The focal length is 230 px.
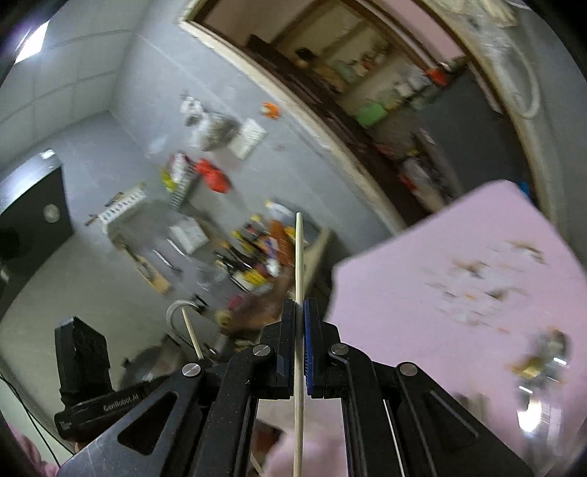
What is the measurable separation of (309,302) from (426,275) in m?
0.32

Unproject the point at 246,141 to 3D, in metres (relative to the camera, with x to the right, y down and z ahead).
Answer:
(-0.197, -0.424, 0.825)

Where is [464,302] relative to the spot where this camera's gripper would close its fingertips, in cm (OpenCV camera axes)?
(23.5, 4.0, 11.4)

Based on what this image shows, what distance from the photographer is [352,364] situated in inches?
2.64

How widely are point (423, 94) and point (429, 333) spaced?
1.81 meters

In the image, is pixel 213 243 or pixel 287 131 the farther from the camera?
pixel 213 243

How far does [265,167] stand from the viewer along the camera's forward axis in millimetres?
873

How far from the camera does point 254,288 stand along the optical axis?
38.57 inches

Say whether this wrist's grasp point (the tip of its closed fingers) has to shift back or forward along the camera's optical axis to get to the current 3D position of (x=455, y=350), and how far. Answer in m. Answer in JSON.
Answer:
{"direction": "forward", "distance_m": 0.072}

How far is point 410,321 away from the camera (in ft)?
0.99

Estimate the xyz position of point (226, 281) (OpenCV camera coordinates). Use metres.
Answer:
(-0.348, 0.174, 1.092)

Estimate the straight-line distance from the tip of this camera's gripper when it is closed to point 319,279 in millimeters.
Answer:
866

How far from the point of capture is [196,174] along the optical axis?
94.5cm

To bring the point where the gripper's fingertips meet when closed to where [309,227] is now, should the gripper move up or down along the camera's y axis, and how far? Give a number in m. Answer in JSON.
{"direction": "up", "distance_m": 0.116}

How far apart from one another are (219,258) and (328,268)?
20.42 inches

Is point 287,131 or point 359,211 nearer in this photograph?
point 287,131

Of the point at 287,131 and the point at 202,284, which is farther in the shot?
the point at 202,284

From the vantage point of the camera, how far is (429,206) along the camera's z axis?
1514 millimetres

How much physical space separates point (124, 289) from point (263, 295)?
0.60 metres

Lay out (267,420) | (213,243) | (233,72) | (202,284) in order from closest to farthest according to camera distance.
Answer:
(267,420)
(233,72)
(202,284)
(213,243)

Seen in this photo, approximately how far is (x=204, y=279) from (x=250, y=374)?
1054mm

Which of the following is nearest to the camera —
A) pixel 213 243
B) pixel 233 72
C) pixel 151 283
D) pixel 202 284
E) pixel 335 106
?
pixel 233 72

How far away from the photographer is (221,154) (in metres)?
0.90

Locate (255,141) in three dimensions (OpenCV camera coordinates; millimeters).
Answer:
(-155, -417, 812)

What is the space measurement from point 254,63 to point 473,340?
1.01 metres

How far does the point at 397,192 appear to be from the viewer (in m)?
1.42

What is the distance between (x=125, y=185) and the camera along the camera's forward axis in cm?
89.8
